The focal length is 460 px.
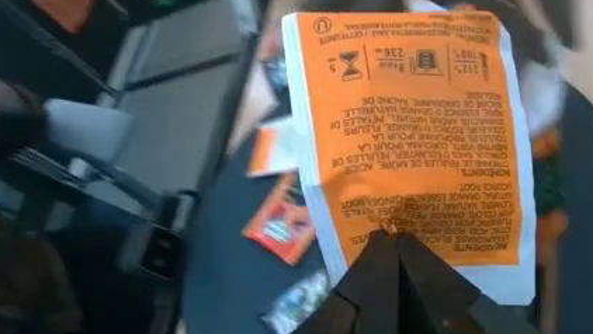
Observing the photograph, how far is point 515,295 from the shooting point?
106 millimetres

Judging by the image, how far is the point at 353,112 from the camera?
10.9 centimetres

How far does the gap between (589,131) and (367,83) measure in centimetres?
27.4

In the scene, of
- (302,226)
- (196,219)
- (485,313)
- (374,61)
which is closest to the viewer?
(485,313)

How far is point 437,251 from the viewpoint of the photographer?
105 millimetres

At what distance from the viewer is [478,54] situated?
11.8 cm

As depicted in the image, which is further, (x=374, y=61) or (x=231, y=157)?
(x=231, y=157)

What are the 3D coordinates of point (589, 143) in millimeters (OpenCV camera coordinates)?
(209, -17, 301)

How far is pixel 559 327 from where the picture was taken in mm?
255

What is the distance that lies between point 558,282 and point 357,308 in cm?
25.7

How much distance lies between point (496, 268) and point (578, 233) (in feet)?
0.71

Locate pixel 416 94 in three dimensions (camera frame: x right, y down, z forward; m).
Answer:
(0.030, -0.018, 0.111)

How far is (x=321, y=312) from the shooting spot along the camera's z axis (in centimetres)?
6.8

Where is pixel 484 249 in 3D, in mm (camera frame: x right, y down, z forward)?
(46, 20, 106)

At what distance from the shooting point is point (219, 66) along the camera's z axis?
2.023 feet

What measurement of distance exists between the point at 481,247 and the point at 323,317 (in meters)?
0.06

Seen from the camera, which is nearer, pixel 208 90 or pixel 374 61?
pixel 374 61

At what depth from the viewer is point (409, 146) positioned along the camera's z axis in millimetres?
108

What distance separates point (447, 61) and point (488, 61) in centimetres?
1.3

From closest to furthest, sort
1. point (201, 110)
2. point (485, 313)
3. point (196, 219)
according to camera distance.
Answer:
point (485, 313), point (196, 219), point (201, 110)

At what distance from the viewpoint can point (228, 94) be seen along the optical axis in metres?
0.56

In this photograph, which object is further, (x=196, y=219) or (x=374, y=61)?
(x=196, y=219)

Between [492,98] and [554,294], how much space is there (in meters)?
0.20
